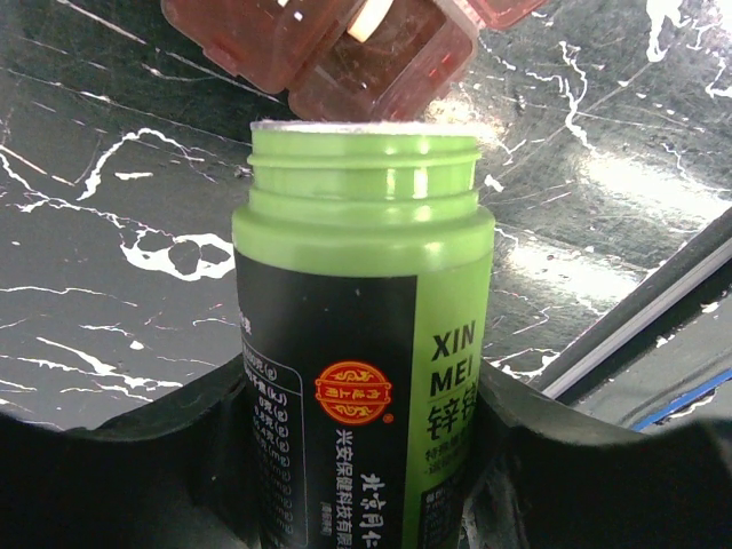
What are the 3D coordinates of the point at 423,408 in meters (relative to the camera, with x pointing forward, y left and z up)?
(0.083, -0.010, -0.024)

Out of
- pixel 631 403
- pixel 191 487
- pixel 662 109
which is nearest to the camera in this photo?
pixel 191 487

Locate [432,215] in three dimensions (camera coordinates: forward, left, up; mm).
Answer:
(75, -11, 11)

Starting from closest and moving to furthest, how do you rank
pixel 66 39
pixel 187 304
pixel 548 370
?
pixel 66 39, pixel 187 304, pixel 548 370

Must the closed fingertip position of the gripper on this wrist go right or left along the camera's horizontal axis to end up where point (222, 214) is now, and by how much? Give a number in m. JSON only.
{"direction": "left", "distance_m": 0.046}

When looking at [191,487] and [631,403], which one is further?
[631,403]

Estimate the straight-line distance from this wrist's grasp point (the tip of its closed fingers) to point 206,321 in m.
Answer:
0.076

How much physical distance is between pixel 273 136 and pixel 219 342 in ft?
0.470

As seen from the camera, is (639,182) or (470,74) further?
(639,182)

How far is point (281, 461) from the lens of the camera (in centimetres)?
8.9

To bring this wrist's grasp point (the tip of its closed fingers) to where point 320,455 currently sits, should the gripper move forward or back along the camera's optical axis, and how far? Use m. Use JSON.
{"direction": "back", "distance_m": 0.065}

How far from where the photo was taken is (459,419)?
0.290 ft

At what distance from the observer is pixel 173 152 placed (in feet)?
0.429

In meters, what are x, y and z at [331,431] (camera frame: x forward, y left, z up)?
(0.082, 0.007, -0.028)

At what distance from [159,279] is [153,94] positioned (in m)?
0.073

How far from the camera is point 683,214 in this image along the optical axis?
163 mm

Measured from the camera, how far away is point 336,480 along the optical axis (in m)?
0.086

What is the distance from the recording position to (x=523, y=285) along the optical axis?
185mm

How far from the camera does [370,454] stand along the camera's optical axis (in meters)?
0.084

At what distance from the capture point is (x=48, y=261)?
0.515 feet

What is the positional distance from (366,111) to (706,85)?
9.9 cm

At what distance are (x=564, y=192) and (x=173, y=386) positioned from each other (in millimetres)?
196

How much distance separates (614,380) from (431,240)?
222mm

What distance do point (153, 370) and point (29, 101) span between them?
0.129m

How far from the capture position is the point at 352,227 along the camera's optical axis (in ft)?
0.237

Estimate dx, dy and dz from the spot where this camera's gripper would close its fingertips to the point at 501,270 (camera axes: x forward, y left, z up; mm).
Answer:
(28, -55, 23)

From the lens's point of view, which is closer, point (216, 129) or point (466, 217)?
point (466, 217)
